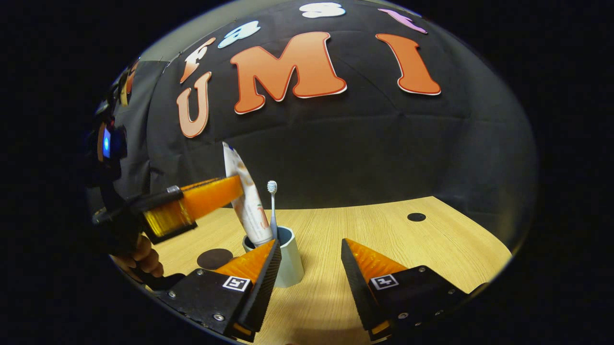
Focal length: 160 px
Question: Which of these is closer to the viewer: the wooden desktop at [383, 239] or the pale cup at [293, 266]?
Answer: the pale cup

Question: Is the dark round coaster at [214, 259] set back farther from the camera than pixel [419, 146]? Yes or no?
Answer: no

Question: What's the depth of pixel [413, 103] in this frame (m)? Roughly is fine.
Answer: 0.32 meters

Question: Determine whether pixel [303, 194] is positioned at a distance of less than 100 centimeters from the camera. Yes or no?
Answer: yes

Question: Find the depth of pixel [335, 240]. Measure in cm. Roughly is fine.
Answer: 29 centimeters

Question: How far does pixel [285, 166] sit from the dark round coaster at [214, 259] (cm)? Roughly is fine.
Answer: 36 centimeters

